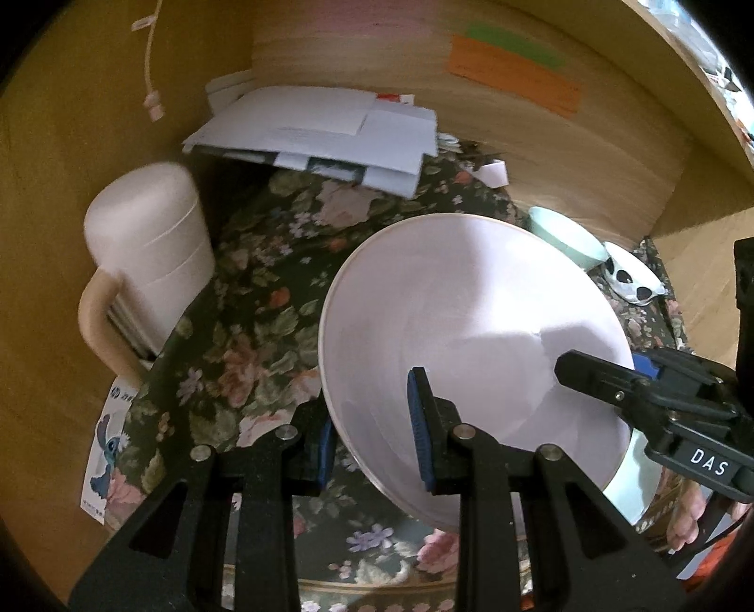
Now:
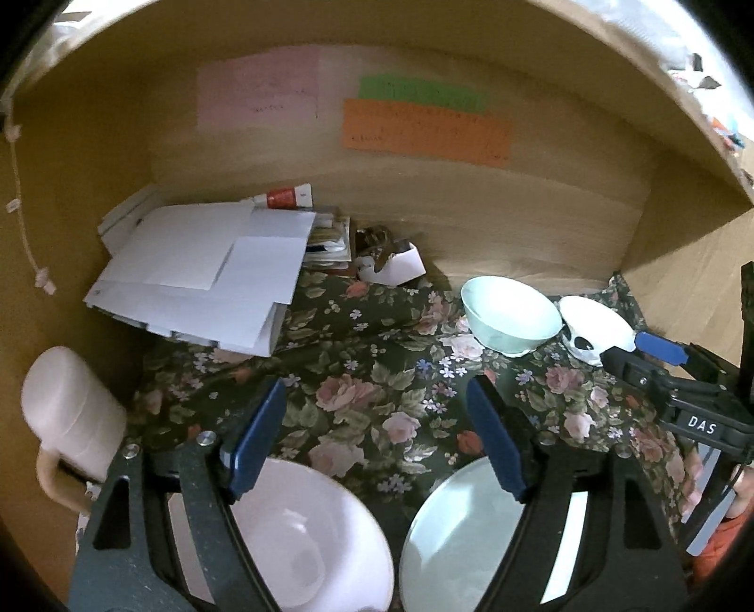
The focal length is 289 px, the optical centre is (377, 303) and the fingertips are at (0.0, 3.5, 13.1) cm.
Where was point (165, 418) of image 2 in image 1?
[248, 279]
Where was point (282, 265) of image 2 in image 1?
[420, 133]
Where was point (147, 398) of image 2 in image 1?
[231, 255]
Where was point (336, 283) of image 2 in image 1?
[449, 166]
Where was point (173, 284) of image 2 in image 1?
[309, 128]
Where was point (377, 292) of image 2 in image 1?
[476, 185]
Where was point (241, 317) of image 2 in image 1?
[396, 156]
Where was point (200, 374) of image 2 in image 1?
[293, 240]
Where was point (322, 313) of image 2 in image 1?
[432, 191]
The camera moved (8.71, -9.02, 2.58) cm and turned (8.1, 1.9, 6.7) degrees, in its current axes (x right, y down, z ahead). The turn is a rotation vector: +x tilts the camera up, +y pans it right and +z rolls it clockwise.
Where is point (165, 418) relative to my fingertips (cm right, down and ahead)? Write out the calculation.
Same point in image 1: (248, 279)
Lens distortion: too large to triangulate
Estimated depth ≈ 21.6 cm
Right of the camera ≈ -21.4 cm
Down from the camera ≈ 11.6 cm
From the fingertips = (right, down, depth) - fingertips = (-21.4, 11.6, 21.6) - (0.0, 3.5, 13.1) = (-21.4, 8.1, 8.5) cm
Between the fingers? no
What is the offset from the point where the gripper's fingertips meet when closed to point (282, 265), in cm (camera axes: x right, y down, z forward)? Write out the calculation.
Same point in image 1: (420, 133)
Lens distortion: too large to triangulate
Estimated depth ≈ 21.3 cm
Right of the camera ≈ -7.4 cm
Down from the camera ≈ -3.0 cm
From the fingertips = (right, down, depth) - fingertips = (-7.4, -3.0, 21.3) - (0.0, 3.5, 13.1) = (-7.4, -6.5, 8.2) cm
Between the fingers? no
